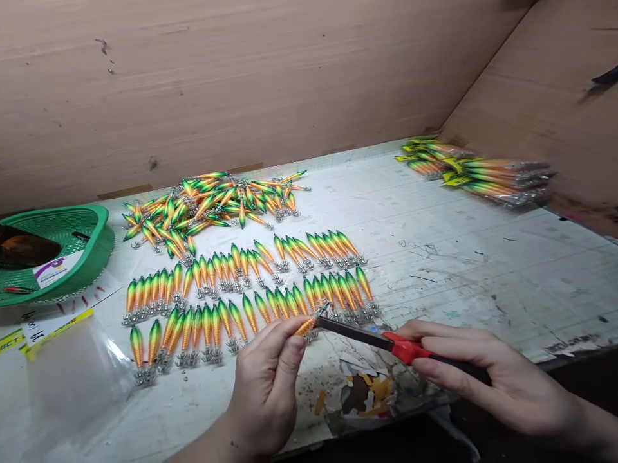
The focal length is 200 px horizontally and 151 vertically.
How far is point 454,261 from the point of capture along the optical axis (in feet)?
1.386

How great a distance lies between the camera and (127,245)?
37.6 cm

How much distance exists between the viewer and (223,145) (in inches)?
15.63

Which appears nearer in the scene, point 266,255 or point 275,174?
point 266,255

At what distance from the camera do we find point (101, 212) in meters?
0.335

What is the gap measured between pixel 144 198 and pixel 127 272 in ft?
0.754

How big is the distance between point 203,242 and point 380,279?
0.354m

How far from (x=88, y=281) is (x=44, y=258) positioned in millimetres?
177

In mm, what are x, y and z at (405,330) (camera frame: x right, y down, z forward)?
(91, 130, 224)

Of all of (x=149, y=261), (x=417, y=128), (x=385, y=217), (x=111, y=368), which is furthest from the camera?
(x=417, y=128)

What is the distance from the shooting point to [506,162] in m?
0.482

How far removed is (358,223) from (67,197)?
64.6 cm

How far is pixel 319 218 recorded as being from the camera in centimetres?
46.5

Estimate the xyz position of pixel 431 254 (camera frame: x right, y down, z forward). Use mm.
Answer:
(216, 55, 430)

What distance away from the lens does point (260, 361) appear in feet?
0.525

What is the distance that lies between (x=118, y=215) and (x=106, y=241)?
120mm

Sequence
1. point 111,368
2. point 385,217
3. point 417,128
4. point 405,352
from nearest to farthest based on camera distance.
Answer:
point 405,352 < point 111,368 < point 385,217 < point 417,128

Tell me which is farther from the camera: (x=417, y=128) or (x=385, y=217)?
(x=417, y=128)

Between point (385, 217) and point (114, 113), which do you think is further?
point (385, 217)

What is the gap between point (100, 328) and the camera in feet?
0.896

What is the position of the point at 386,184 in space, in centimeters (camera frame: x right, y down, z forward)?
(18.4, -15.4, 55.9)

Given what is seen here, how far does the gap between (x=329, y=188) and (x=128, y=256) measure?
510mm

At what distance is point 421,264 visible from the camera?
0.411 m
